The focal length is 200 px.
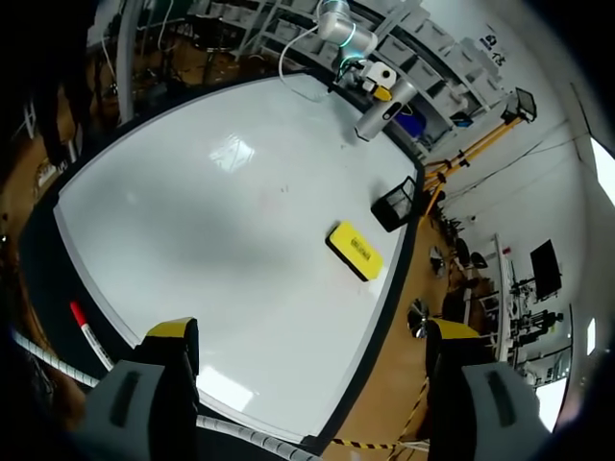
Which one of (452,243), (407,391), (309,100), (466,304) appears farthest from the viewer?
(452,243)

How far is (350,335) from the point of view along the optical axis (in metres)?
0.30

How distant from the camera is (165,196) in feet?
0.78

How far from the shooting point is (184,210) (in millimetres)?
247

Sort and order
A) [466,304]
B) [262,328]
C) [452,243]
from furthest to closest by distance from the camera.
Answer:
[452,243]
[466,304]
[262,328]

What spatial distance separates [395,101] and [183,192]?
17.45 inches

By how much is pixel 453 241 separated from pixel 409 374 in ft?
6.40

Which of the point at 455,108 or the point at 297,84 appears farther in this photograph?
the point at 455,108

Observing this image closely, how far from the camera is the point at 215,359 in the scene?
7.72 inches

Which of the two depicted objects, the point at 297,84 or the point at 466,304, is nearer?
the point at 297,84

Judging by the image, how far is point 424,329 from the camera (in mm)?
1447

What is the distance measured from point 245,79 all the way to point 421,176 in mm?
706

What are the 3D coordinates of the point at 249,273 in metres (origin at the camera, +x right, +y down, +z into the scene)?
(-0.086, 0.052, 0.264)

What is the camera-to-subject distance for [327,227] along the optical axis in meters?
0.36

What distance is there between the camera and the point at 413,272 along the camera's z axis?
5.575ft

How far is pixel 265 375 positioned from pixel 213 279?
0.478 feet

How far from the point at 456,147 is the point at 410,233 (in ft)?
6.74

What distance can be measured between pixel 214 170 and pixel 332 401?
0.42 meters

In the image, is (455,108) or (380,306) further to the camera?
(455,108)

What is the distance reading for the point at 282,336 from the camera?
0.25 m

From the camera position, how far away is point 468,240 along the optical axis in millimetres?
2449

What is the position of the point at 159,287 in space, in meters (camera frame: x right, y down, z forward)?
(-0.194, 0.066, 0.195)

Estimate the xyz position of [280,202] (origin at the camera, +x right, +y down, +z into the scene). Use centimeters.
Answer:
(-5.4, -5.5, 33.1)
